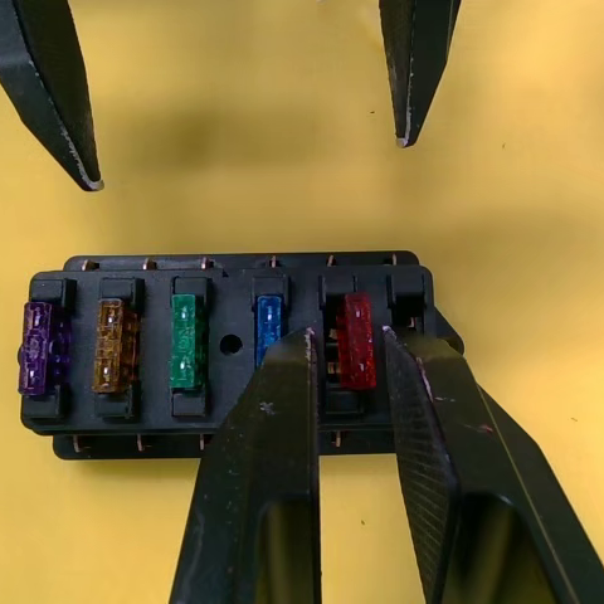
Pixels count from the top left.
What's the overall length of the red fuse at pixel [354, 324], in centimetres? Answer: It's about 2.1 centimetres long.
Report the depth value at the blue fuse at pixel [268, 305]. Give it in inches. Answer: 4.2 inches, roughly.
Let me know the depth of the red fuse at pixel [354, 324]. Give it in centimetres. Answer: Depth: 10.7 centimetres.
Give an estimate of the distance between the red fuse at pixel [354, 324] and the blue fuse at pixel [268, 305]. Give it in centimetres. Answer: Approximately 1.9 centimetres.
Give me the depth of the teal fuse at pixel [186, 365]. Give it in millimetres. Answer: It's 100 millimetres away.
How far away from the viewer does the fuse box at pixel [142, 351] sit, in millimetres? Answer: It's 107 millimetres away.
